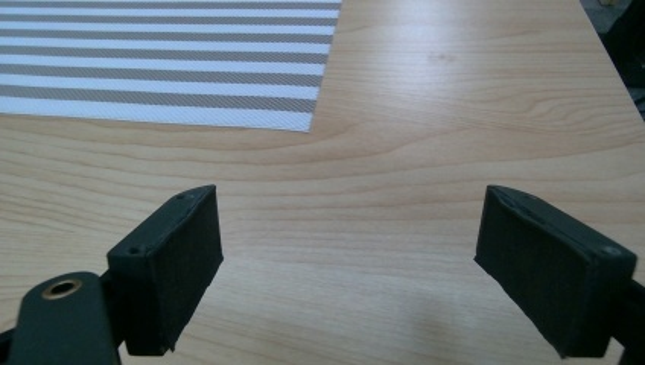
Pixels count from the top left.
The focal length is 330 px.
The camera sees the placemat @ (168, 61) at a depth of 9.0 in.
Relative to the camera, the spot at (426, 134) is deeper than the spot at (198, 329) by 1.9 in.
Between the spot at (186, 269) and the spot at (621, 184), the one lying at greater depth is the spot at (621, 184).
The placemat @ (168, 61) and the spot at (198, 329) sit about 7.3 in from each other.
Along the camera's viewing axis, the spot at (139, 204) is 6.4 in out.
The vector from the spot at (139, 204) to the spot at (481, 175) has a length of 6.6 in.
